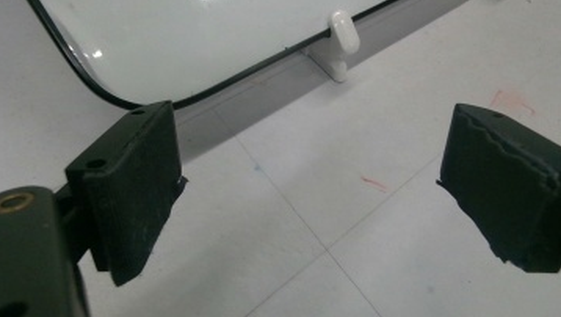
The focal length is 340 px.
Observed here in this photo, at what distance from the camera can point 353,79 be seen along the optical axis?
200 mm

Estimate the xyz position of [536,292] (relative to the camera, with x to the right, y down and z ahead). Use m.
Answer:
(0.117, 0.061, 0.151)

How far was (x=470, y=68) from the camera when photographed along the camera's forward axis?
215 mm

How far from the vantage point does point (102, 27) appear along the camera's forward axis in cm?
12.7

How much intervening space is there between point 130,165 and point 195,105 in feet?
0.360

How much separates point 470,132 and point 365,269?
8.4 centimetres

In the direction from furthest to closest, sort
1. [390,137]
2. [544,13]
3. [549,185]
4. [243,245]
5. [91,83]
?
[544,13], [390,137], [243,245], [91,83], [549,185]

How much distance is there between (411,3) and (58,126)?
0.768 feet

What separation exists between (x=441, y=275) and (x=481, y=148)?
9.0cm

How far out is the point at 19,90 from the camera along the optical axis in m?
0.174

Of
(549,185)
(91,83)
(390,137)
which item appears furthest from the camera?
(390,137)

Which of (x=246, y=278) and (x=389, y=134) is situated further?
(x=389, y=134)

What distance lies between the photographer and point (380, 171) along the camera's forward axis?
0.173 metres

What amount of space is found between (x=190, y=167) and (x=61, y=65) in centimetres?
9.4

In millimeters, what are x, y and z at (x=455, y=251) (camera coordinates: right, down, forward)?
(82, 44, 156)

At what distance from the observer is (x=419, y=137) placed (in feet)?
0.608

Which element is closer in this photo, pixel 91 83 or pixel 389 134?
pixel 91 83

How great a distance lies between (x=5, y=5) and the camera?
20.0 centimetres

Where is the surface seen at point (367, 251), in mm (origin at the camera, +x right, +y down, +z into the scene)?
(39, 42, 152)

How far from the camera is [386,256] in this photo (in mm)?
152

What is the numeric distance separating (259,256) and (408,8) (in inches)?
7.88

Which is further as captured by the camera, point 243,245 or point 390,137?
point 390,137

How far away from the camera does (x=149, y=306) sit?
5.25 inches
